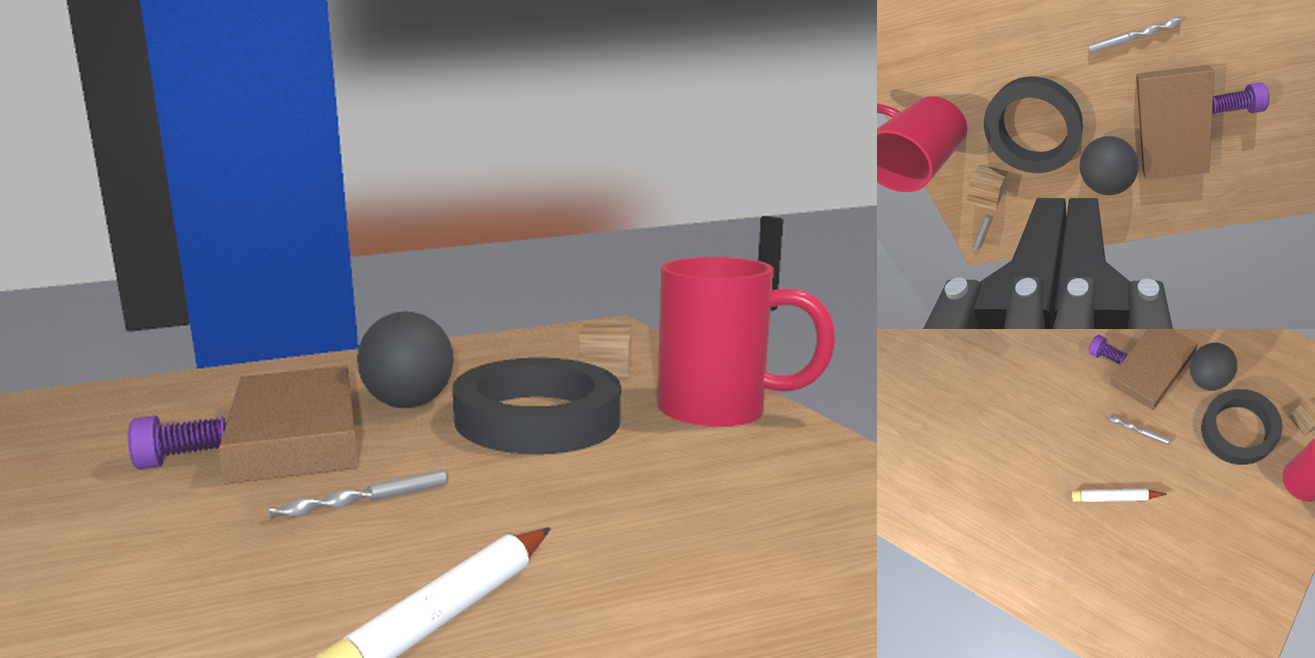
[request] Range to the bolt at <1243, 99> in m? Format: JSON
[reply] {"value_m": 0.349}
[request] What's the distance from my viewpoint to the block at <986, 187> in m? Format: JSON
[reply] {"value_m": 0.393}
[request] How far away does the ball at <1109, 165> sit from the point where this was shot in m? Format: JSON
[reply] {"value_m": 0.345}
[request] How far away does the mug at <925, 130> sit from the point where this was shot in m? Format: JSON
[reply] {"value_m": 0.318}
